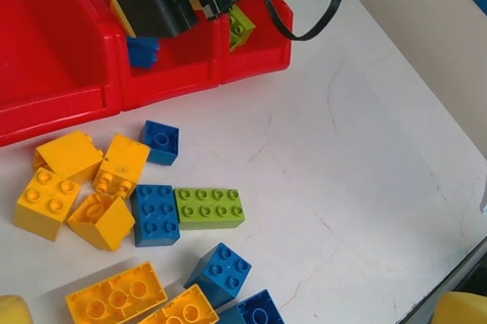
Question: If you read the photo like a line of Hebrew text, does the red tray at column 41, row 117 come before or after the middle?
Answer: after

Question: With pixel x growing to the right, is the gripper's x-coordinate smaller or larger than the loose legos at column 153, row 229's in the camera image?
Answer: larger

